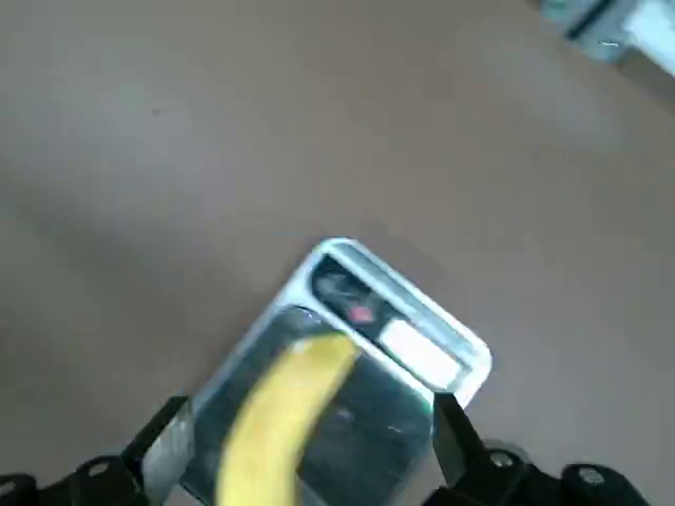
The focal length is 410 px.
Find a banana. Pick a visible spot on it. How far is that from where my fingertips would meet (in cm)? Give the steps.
Where the fingertips would meet: pixel (316, 397), depth ≈ 15.6 cm
Banana: pixel (275, 421), depth ≈ 27.1 cm
Ahead = object depth − fingertip depth = 27.1 − 15.6 = 11.5 cm
Right of the fingertips ≈ -3.3 cm
Down from the fingertips ≈ 5.6 cm
Straight-line distance = √(ahead² + right² + down²) = √(11.5² + (-3.3)² + 5.6²) = 13.2 cm
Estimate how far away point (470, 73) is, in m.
0.343
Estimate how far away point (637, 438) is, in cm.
31.2
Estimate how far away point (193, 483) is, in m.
0.278
